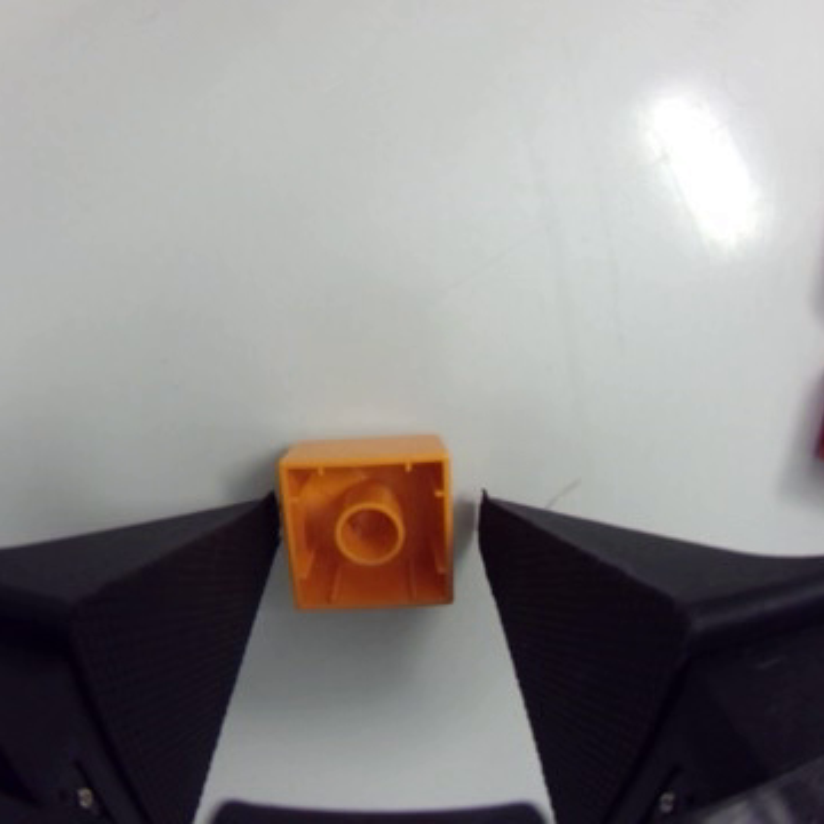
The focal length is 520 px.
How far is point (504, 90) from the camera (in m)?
0.109
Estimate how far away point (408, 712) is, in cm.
12.3
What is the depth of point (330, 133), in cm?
11.1
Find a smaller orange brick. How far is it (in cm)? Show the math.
Pixel: (365, 488)
Edges: (285, 527), (449, 518)
Span in pixels = √((449 − 285)² + (527 − 518)²) = 164 px
Physical span ≈ 3.2 cm
Distance = focal length × physical span / span in pixels = 520 × 3.2 / 164 = 10.1 cm
